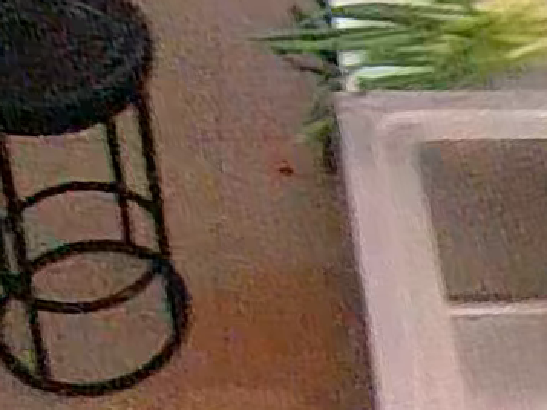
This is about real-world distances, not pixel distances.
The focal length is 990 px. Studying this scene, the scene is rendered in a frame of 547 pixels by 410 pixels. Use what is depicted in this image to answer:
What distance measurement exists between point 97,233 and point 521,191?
3.387 ft

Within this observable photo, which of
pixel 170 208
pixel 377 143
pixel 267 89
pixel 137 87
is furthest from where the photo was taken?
pixel 170 208

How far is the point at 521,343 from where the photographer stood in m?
1.226

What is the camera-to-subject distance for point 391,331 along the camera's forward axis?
48.02 inches

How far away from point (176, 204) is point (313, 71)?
18.62 inches

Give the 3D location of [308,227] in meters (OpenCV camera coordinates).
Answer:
(0.060, 0.038, 1.679)

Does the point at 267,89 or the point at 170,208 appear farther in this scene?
the point at 170,208

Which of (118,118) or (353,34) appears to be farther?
(118,118)

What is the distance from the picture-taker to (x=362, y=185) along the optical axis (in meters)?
1.121

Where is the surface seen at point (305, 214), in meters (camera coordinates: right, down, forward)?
(0.054, 0.017, 1.659)

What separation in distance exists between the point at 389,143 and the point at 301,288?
0.680m

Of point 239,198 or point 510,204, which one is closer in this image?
point 510,204

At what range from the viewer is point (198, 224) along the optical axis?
1.733 metres

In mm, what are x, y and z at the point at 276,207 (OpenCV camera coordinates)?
(5, 4, 1662)

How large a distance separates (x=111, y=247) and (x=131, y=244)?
5.5 centimetres

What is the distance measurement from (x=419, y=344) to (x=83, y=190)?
86.2 centimetres

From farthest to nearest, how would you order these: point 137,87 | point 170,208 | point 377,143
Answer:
point 170,208
point 137,87
point 377,143

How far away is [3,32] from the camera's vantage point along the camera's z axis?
1606 mm

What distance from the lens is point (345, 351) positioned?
5.612 feet

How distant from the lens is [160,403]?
1810 millimetres

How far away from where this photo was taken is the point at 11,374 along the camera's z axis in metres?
1.846

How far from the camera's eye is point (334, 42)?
122.6 cm

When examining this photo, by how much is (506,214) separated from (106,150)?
83.5cm
